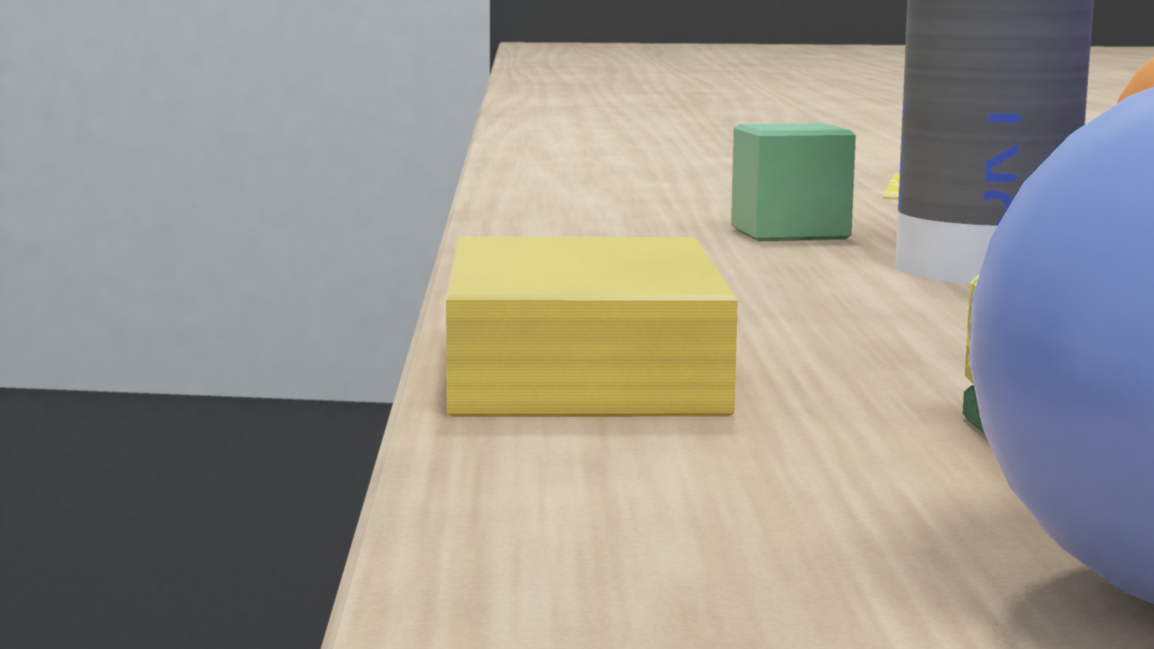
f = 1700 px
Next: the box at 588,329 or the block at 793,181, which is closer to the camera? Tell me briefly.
The box.
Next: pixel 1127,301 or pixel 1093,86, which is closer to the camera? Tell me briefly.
Pixel 1127,301.
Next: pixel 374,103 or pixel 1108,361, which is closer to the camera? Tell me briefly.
Pixel 1108,361.
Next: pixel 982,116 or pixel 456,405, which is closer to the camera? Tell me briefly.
Pixel 456,405.
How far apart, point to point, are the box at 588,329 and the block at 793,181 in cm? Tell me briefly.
approx 20.7 centimeters
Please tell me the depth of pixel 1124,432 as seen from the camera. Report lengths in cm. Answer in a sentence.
I'd estimate 18.2 centimeters.
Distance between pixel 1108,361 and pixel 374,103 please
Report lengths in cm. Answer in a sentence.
My estimate is 323.0 centimeters.
